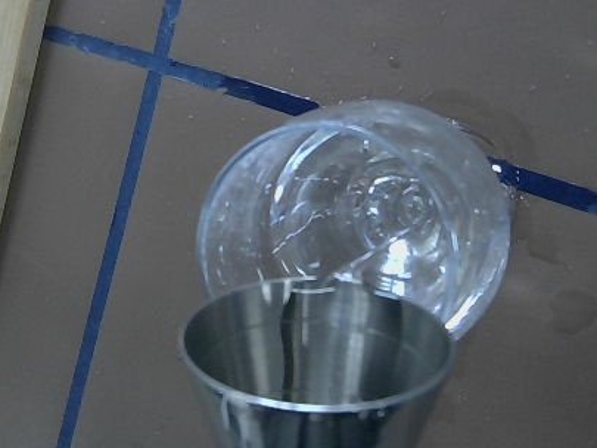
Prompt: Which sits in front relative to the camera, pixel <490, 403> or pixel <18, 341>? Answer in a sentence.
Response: Pixel <490, 403> is in front.

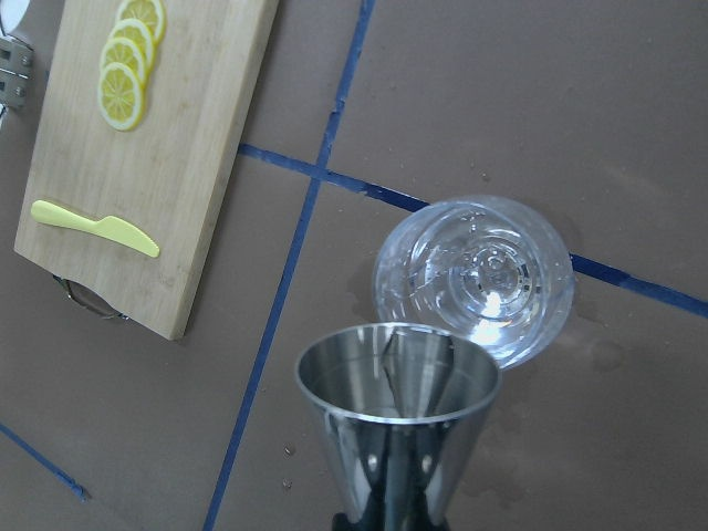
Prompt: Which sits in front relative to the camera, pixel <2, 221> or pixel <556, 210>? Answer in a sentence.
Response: Pixel <556, 210> is in front.

